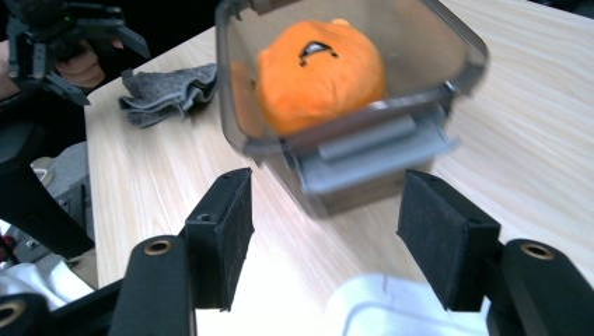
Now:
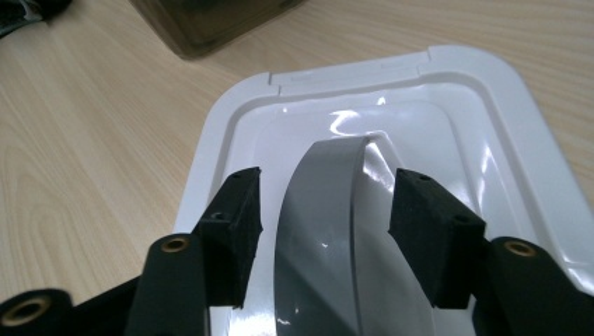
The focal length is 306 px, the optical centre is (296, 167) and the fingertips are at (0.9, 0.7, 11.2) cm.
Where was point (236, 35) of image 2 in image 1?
[354, 205]
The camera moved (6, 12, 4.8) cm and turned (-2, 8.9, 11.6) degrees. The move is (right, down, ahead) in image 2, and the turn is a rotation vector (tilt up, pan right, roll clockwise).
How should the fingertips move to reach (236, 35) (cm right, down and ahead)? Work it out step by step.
Match in image 1: (354, 205)
Lens distortion: small
Corrected for the turn = (354, 205) rotated by (2, -8.9, -11.6) degrees = (311, 186)
Parallax in y = 186 - 35 = 151 px
Pixels from centre = 186 - 167 = 19 px
Depth = (focal length × move down - pixels from centre × move ahead) / parallax = (306 × 12 - 19 × 4.8) / 151 = (3672 - 91.2) / 151 = 3580.8 / 151 = 23.7 cm
Right of the camera ≈ -4.8 cm
Down from the camera ≈ -10.3 cm
From the fingertips = (right, down, depth) - fingertips = (-4.8, -10.3, 23.7) - (0.9, 0.7, 11.2) = (-5.7, -11.0, 12.5) cm
Is that point where the fingertips would close? no
